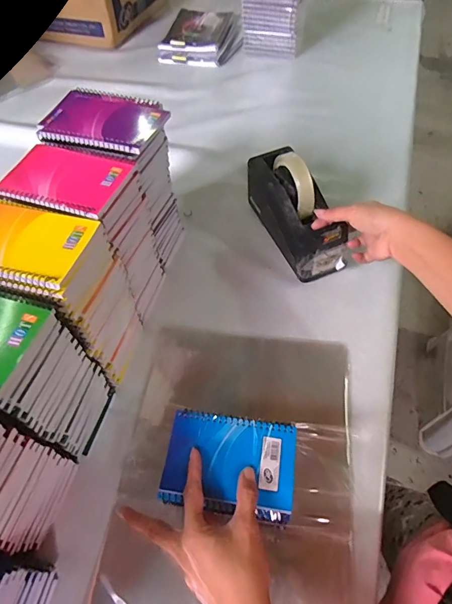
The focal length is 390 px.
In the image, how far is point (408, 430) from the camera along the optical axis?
1203 millimetres

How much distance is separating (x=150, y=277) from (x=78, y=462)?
0.253 meters

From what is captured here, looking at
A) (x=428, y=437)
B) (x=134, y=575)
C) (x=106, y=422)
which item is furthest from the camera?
(x=428, y=437)

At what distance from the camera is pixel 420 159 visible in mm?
1931

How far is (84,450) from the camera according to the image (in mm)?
465

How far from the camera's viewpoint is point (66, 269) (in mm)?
349

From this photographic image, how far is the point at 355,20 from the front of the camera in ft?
3.294

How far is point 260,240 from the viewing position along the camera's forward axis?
0.630m

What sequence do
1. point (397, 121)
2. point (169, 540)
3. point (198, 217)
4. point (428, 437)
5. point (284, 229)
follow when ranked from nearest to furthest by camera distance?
point (169, 540) < point (284, 229) < point (198, 217) < point (397, 121) < point (428, 437)

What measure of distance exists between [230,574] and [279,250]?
0.428 meters

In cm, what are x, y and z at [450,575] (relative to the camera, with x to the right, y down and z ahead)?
(19.9, 24.2, 34.7)

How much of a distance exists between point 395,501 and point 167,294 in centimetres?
47.6

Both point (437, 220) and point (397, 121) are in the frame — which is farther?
point (437, 220)

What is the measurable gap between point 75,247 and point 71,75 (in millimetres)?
762

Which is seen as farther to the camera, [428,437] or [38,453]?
[428,437]

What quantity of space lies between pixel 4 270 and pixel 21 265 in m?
0.015

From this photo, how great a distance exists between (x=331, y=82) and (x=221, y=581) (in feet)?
3.042

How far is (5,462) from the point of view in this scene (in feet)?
1.097

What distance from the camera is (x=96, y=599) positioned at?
38.3 cm

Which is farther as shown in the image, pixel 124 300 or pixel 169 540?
pixel 124 300

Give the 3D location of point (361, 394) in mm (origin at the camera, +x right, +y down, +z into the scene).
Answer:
(167, 114, 485)

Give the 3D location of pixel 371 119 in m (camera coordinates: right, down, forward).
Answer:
(0.289, -0.362, 0.779)

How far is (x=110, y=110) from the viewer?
46.0cm
